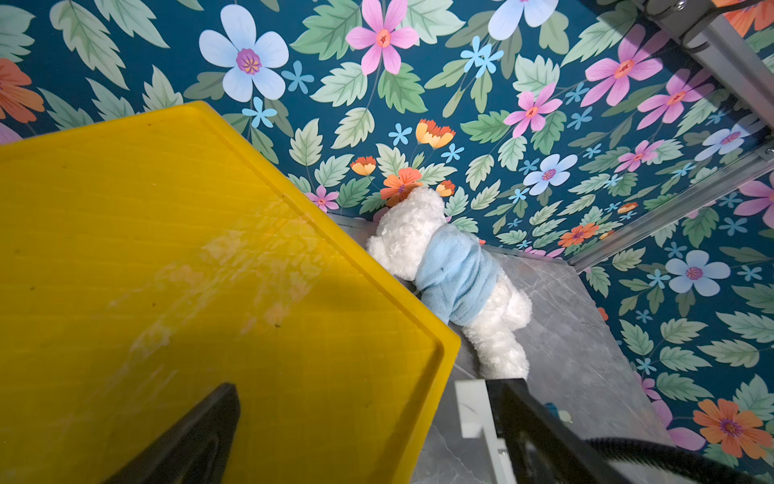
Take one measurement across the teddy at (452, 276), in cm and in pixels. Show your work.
Physical size: about 27.8 cm
Opposite edges: (390, 209), (525, 355)
Size in the image = sqrt((525 - 390)^2 + (355 - 209)^2) = 199 px
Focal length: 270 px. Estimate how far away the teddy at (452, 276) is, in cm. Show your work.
Depth = focal length * physical size / size in the image = 270 * 27.8 / 199 = 37.7 cm
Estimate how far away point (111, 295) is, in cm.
9.1
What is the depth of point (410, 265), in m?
0.391
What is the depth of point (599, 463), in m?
0.066
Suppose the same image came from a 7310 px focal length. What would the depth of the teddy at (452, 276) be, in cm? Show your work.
Depth = focal length * physical size / size in the image = 7310 * 27.8 / 199 = 1021.2 cm
